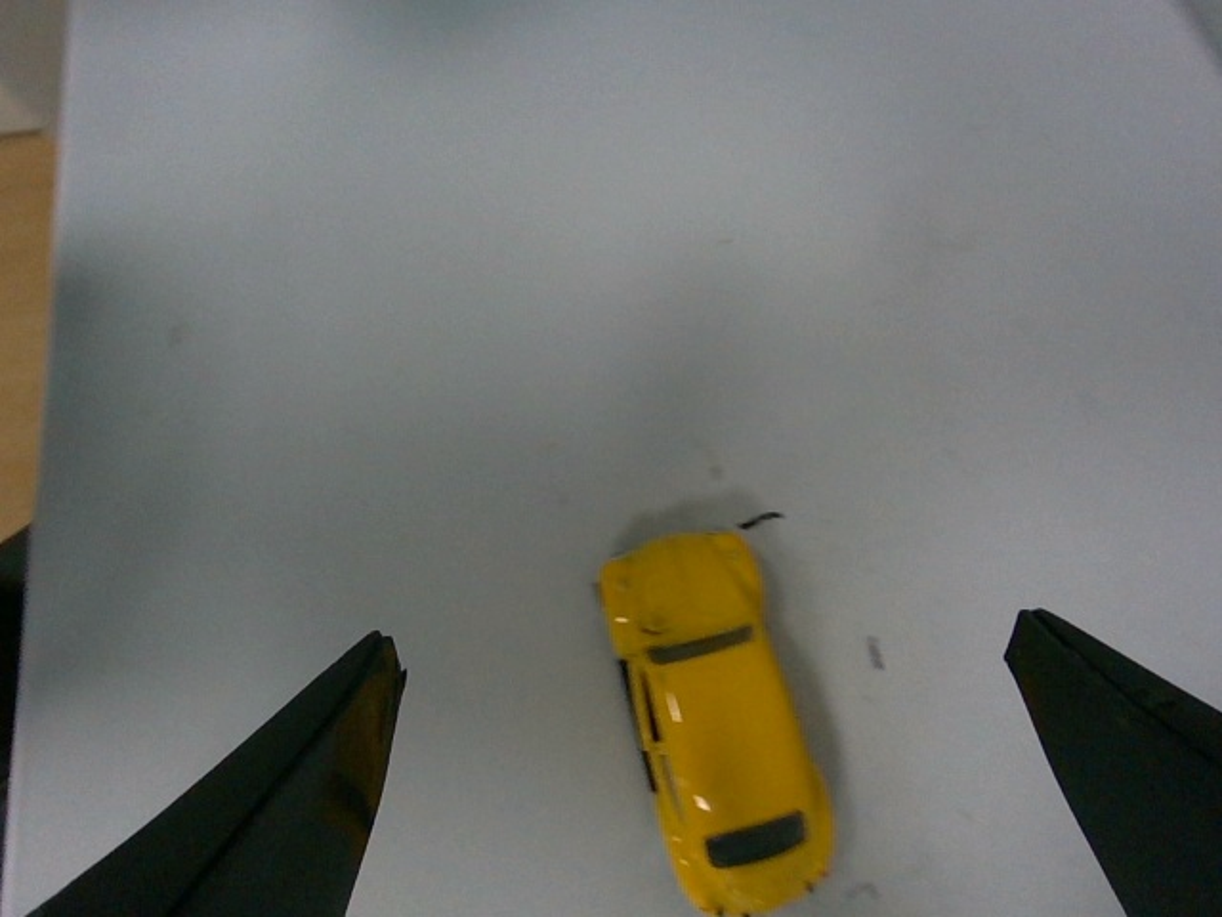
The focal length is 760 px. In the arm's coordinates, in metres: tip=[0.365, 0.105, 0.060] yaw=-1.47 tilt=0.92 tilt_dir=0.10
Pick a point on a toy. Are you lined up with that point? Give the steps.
Toy: at (711, 717)
Spot straight below the gripper: (636, 712)
Error right in the image ~ 0.018 m
Error up in the image ~ -0.002 m
Image right, in the arm's axes = (cos(yaw), sin(yaw)) = (cos(-1.47), sin(-1.47)) = (0.101, -0.995)
Image up, in the arm's axes = (-sin(yaw), cos(yaw)) = (0.995, 0.101)
Move = error right * image right + error up * image up = 0.018 * (0.101, -0.995) + (-0.002) * (0.995, 0.101) = (0.000, -0.018) m
Goal = tip + move = (0.365, 0.105) + (0.000, -0.018) = (0.365, 0.087) m
Length of the move = sqrt(0.000**2 + (-0.018)**2) = 0.018 m
Lined up (within 0.02 m)? 0.018 < 0.02, so yes
